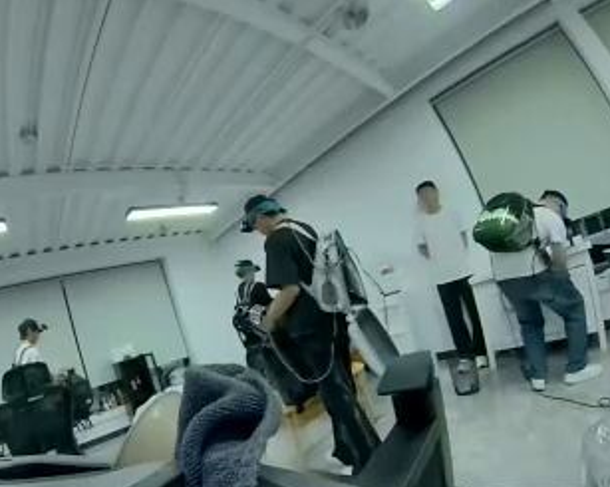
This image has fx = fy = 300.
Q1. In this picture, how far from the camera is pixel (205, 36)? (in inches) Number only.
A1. 73.2

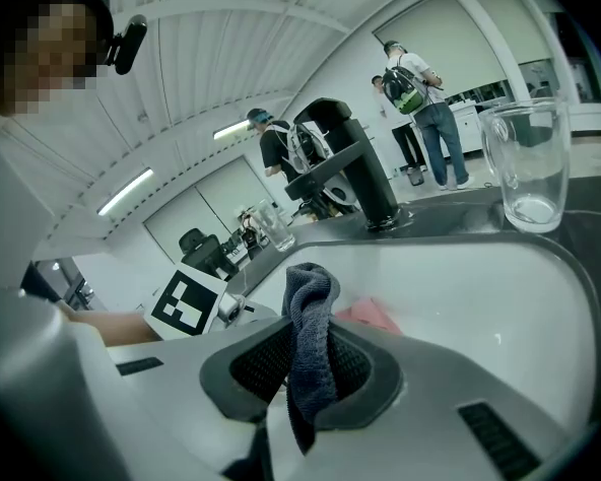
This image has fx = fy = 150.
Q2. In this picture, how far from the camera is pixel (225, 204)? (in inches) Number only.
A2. 157.1

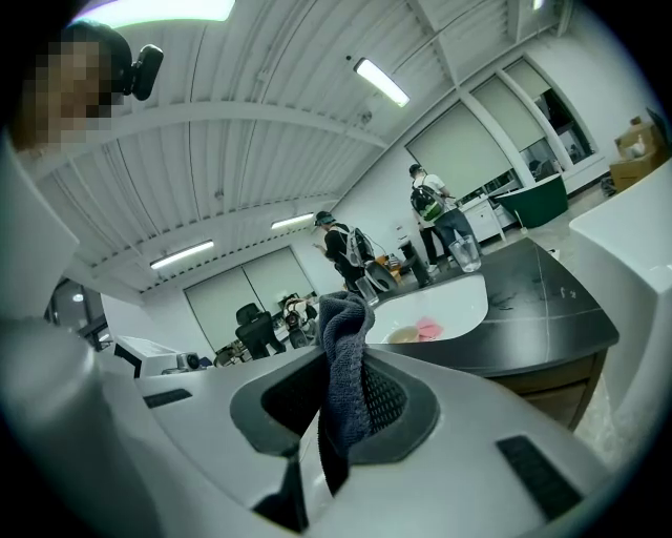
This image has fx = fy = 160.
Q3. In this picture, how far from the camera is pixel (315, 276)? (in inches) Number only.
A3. 203.3

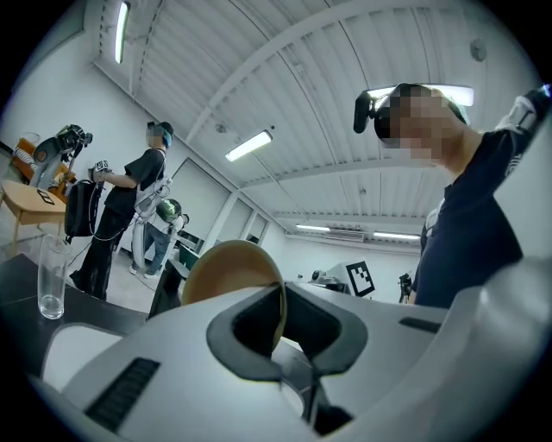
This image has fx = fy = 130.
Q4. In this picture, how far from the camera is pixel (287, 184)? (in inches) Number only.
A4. 120.0

